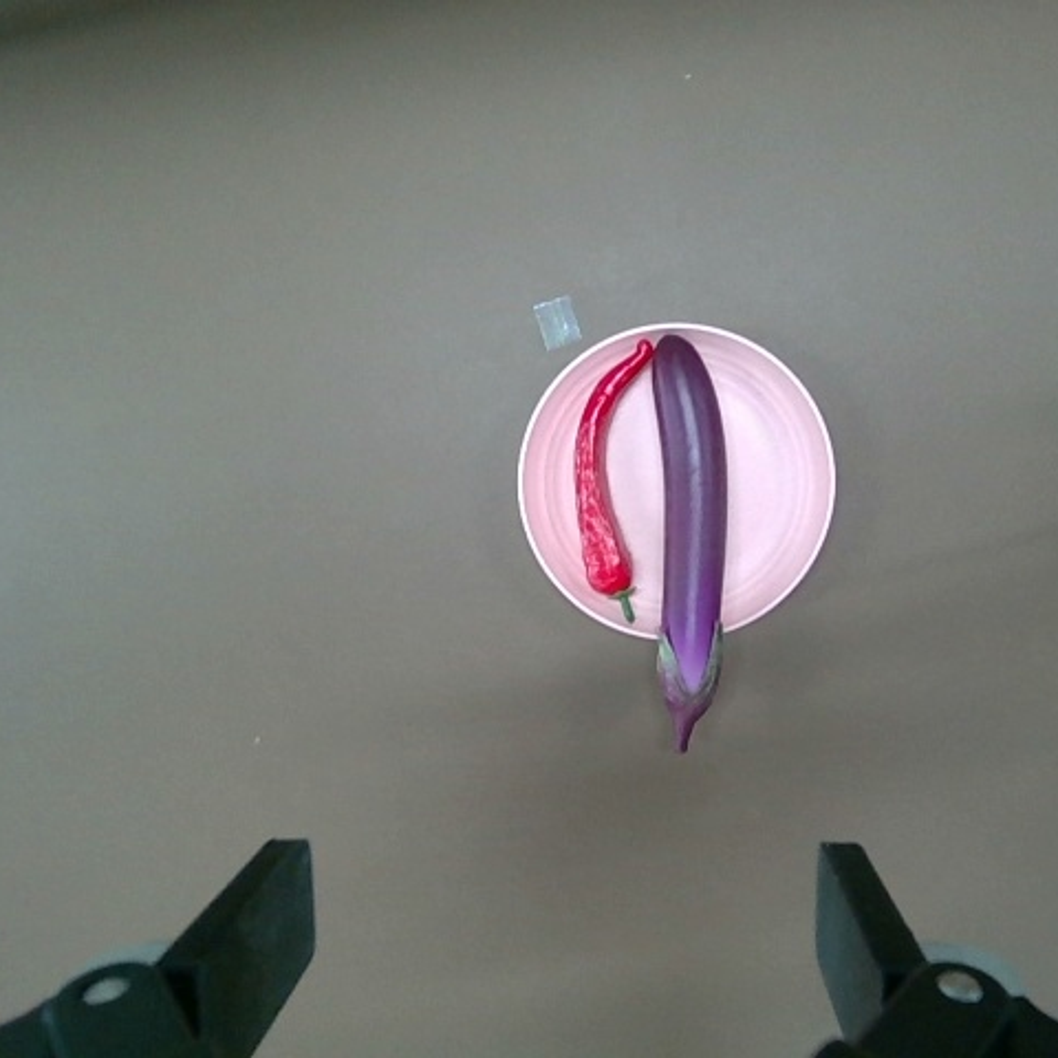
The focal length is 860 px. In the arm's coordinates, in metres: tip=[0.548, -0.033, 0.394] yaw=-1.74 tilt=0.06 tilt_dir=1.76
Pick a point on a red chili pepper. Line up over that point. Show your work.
Red chili pepper: pixel (602, 549)
Spot straight below the gripper: (640, 567)
Error right in the picture ≈ -0.023 m
Error up in the picture ≈ 0.015 m
Picture right, in the arm's axes = (cos(yaw), sin(yaw)) = (cos(-1.74), sin(-1.74)) = (-0.168, -0.986)
Picture up, in the arm's axes = (-sin(yaw), cos(yaw)) = (0.986, -0.168)
Move = error right × picture right + error up × picture up = -0.023 × (-0.168, -0.986) + 0.015 × (0.986, -0.168) = (0.019, 0.020) m
Goal = tip + move = (0.548, -0.033) + (0.019, 0.020) = (0.567, -0.013) m
Distance to move = √(0.019² + 0.020²) = 0.028 m
Lined up to begin with (within 0.02 m)? 0.028 ≥ 0.02, so no
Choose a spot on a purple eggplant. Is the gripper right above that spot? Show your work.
Purple eggplant: pixel (686, 402)
Spot straight below the gripper: (640, 567)
Error right in the picture ≈ 0.031 m
Error up in the picture ≈ 0.105 m
Picture right, in the arm's axes = (cos(yaw), sin(yaw)) = (cos(-1.74), sin(-1.74)) = (-0.168, -0.986)
Picture up, in the arm's axes = (-sin(yaw), cos(yaw)) = (0.986, -0.168)
Move = error right × picture right + error up × picture up = 0.031 × (-0.168, -0.986) + 0.105 × (0.986, -0.168) = (0.098, -0.048) m
Goal = tip + move = (0.548, -0.033) + (0.098, -0.048) = (0.646, -0.081) m
Distance to move = √(0.098² + (-0.048)²) = 0.109 m
Lined up (within 0.02 m)? 0.109 ≥ 0.02, so no
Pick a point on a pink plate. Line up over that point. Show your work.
Pink plate: pixel (779, 441)
Spot straight below the gripper: (640, 567)
Error right in the picture ≈ 0.090 m
Error up in the picture ≈ 0.079 m
Picture right, in the arm's axes = (cos(yaw), sin(yaw)) = (cos(-1.74), sin(-1.74)) = (-0.168, -0.986)
Picture up, in the arm's axes = (-sin(yaw), cos(yaw)) = (0.986, -0.168)
Move = error right × picture right + error up × picture up = 0.090 × (-0.168, -0.986) + 0.079 × (0.986, -0.168) = (0.063, -0.102) m
Goal = tip + move = (0.548, -0.033) + (0.063, -0.102) = (0.611, -0.135) m
Distance to move = √(0.063² + (-0.102)²) = 0.120 m
Lined up to begin with (within 0.02 m)? 0.120 ≥ 0.02, so no
